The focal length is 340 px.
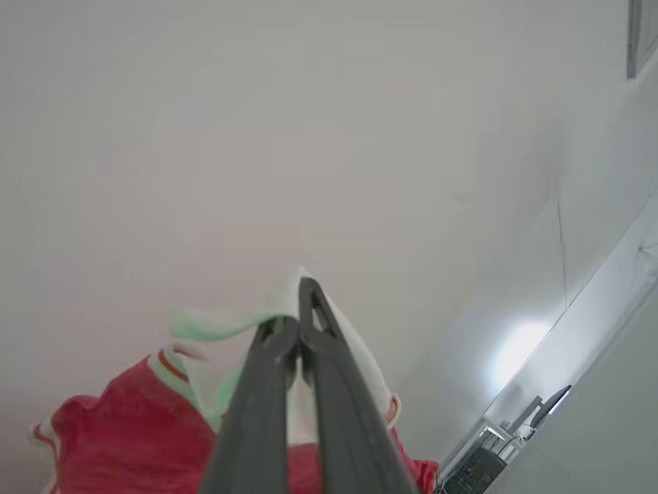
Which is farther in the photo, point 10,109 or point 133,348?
point 133,348

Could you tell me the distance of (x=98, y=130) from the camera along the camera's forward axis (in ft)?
0.66

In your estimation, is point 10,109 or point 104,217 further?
point 104,217

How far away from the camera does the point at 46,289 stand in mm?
219

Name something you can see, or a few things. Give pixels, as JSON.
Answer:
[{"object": "garment", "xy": [127, 432]}, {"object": "pale wall", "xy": [203, 136]}]

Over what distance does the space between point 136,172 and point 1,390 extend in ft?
0.63

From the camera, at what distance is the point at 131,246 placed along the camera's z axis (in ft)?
0.79

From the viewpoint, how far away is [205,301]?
0.30 metres

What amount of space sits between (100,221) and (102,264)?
34 millimetres

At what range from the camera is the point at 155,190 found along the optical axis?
23.6 cm

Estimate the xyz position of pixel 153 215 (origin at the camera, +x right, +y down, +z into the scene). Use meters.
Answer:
(-0.131, -0.024, 0.242)

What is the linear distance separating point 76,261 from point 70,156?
74 millimetres

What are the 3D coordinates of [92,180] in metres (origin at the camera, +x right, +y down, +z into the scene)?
(-0.158, -0.044, 0.210)

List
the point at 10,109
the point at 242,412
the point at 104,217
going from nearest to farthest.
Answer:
the point at 242,412, the point at 10,109, the point at 104,217

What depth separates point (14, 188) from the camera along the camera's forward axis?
0.612ft

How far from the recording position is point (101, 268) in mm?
235

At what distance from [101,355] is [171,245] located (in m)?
0.11

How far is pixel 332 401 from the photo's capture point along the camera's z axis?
6.9 centimetres
